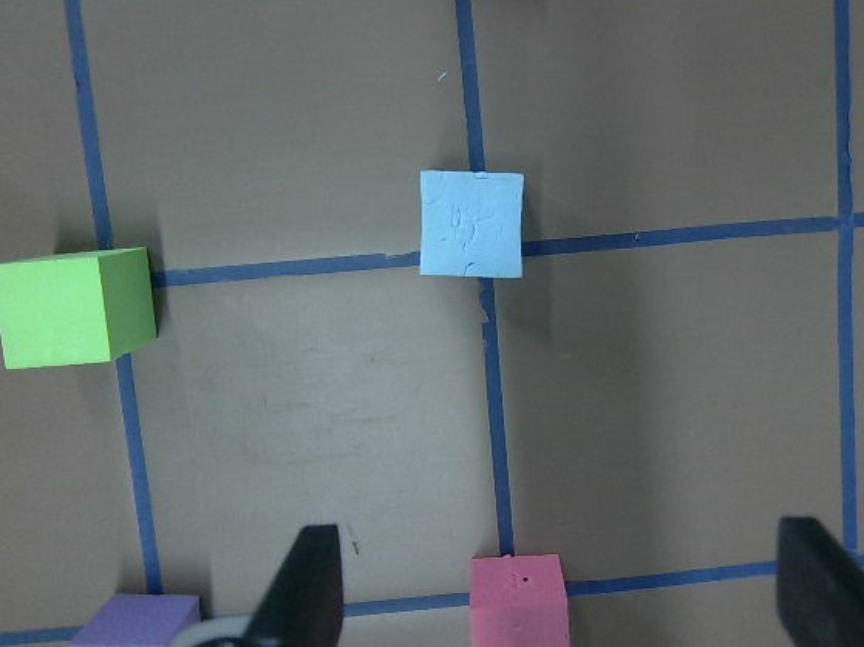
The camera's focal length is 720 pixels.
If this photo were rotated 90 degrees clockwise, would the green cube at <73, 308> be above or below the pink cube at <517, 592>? Above.
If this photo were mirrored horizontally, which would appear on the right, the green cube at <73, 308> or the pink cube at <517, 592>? The green cube.
